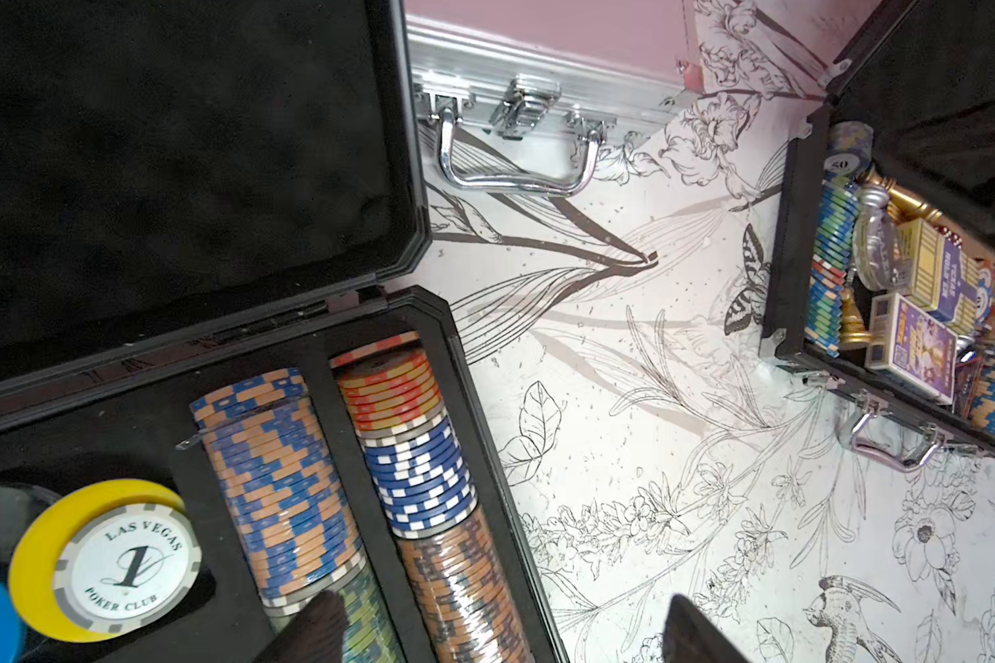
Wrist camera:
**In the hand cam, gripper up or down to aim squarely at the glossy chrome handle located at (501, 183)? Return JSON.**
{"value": "up"}

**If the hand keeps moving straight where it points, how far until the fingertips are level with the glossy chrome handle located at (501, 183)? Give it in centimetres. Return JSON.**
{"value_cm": 22.3}

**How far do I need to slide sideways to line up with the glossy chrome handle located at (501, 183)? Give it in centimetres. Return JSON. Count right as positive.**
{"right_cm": -0.3}

